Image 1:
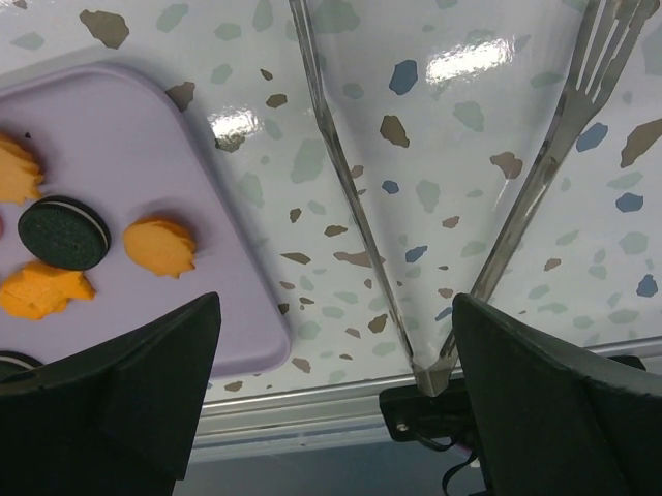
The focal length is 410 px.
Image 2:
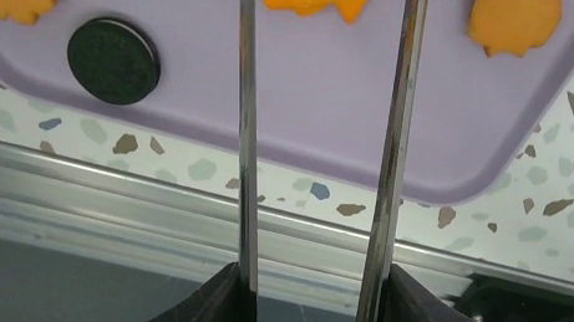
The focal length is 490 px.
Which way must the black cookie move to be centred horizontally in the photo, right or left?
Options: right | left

right

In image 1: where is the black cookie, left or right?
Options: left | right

left

